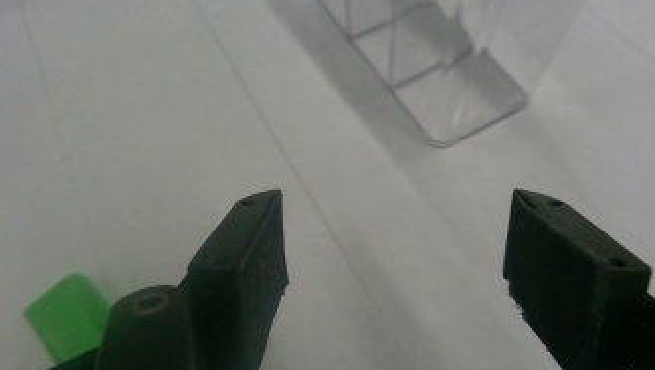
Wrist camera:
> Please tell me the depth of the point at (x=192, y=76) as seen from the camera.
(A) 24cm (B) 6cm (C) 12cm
A
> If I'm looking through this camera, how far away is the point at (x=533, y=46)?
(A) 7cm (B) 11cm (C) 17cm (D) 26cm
C
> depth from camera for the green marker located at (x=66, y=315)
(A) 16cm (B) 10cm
A
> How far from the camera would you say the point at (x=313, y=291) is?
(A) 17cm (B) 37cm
A
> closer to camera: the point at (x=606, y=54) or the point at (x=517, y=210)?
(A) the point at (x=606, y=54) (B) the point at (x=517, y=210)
B
